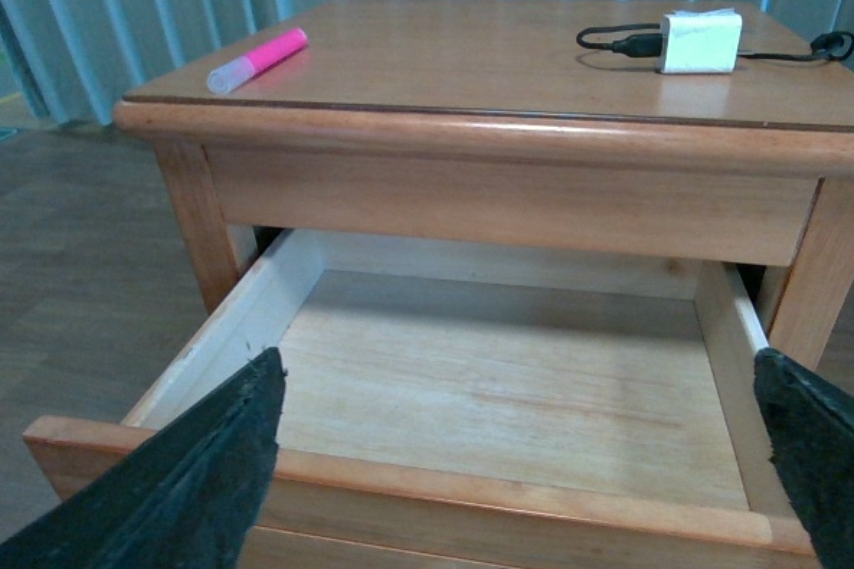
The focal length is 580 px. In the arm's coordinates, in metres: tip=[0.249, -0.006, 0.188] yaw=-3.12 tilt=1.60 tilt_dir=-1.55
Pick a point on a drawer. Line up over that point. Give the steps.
Drawer: pixel (504, 408)
Spot straight below the gripper: below the picture
Error right in the picture ≈ 0.015 m
Error up in the picture ≈ 0.215 m
Picture right, in the arm's axes = (cos(yaw), sin(yaw)) = (cos(-3.12), sin(-3.12)) = (-1.000, -0.022)
Picture up, in the arm's axes = (-sin(yaw), cos(yaw)) = (0.022, -1.000)
Move = error right × picture right + error up × picture up = 0.015 × (-1.000, -0.022) + 0.215 × (0.022, -1.000) = (-0.010, -0.215) m
Goal = tip + move = (0.249, -0.006) + (-0.010, -0.215) = (0.239, -0.221) m
Distance to move = √((-0.010)² + (-0.215)²) = 0.215 m
Already lined up (within 0.02 m)? 0.215 ≥ 0.02, so no
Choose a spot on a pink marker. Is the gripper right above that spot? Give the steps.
Pink marker: pixel (270, 54)
Spot straight below the gripper: below the picture
Error right in the picture ≈ -0.145 m
Error up in the picture ≈ 0.343 m
Picture right, in the arm's axes = (cos(yaw), sin(yaw)) = (cos(-3.12), sin(-3.12)) = (-1.000, -0.022)
Picture up, in the arm's axes = (-sin(yaw), cos(yaw)) = (0.022, -1.000)
Move = error right × picture right + error up × picture up = -0.145 × (-1.000, -0.022) + 0.343 × (0.022, -1.000) = (0.153, -0.340) m
Goal = tip + move = (0.249, -0.006) + (0.153, -0.340) = (0.402, -0.346) m
Distance to move = √(0.153² + (-0.340)²) = 0.373 m
Lined up (within 0.02 m)? 0.373 ≥ 0.02, so no
